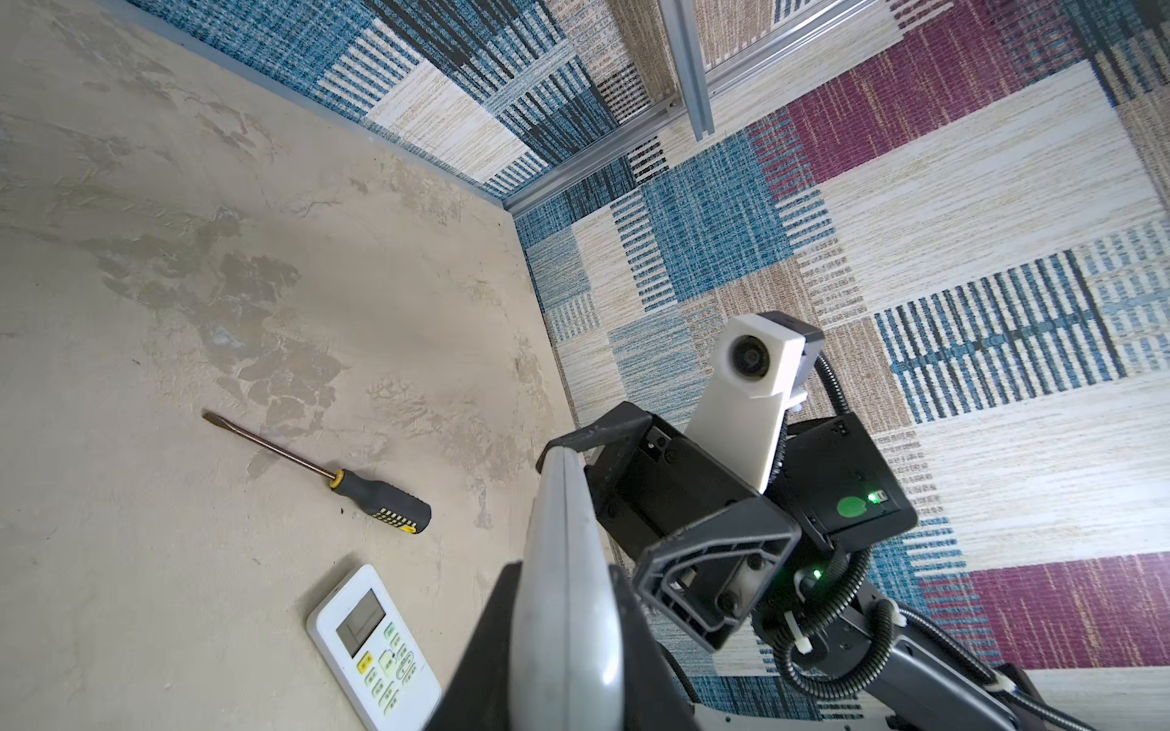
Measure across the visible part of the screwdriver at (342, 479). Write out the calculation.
Physical span ≈ 18.4 cm
Endpoints: (211, 412), (428, 524)
Span in pixels = √((428 − 211)² + (524 − 412)²) = 244 px
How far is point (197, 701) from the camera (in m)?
0.235
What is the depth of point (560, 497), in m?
0.089
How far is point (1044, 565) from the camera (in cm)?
53.1
